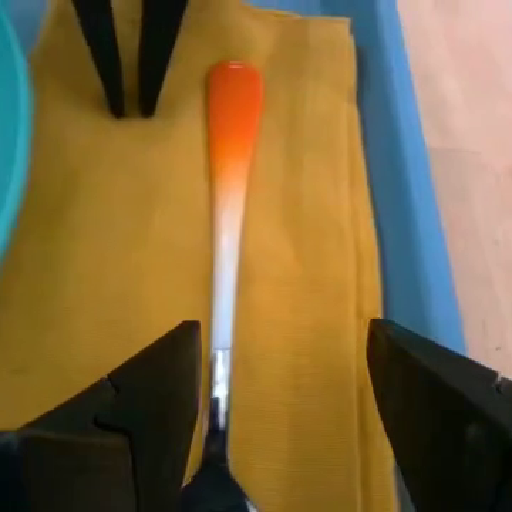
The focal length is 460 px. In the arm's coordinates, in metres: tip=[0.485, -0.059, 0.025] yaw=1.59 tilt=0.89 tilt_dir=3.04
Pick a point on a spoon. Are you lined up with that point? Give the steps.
Spoon: pixel (212, 491)
Spot straight below the gripper: (267, 359)
Offset right in the picture: about -0.014 m
Offset up in the picture: about -0.032 m
Picture right, in the arm's axes = (cos(yaw), sin(yaw)) = (cos(1.59), sin(1.59)) = (-0.019, 1.000)
Picture up, in the arm's axes = (-sin(yaw), cos(yaw)) = (-1.000, -0.019)
Move = offset right * picture right + offset up * picture up = -0.014 * (-0.019, 1.000) + (-0.032) * (-1.000, -0.019) = (0.032, -0.013) m
Target = tip + move = (0.485, -0.059) + (0.032, -0.013) = (0.517, -0.072) m
Length of the move = sqrt(0.032^2 + (-0.013)^2) = 0.035 m
Lined up (within 0.02 m)? 0.035 >= 0.02, so no
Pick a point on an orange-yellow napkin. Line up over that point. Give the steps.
Orange-yellow napkin: pixel (104, 276)
Spot straight below the gripper: (267, 359)
Offset right in the picture: about -0.046 m
Offset up in the picture: about 0.022 m
Picture right, in the arm's axes = (cos(yaw), sin(yaw)) = (cos(1.59), sin(1.59)) = (-0.019, 1.000)
Picture up, in the arm's axes = (-sin(yaw), cos(yaw)) = (-1.000, -0.019)
Move = offset right * picture right + offset up * picture up = -0.046 * (-0.019, 1.000) + 0.022 * (-1.000, -0.019) = (-0.021, -0.046) m
Target = tip + move = (0.485, -0.059) + (-0.021, -0.046) = (0.464, -0.105) m
Length of the move = sqrt((-0.021)^2 + (-0.046)^2) = 0.051 m
Lined up to begin with (within 0.02 m)? 0.051 >= 0.02, so no
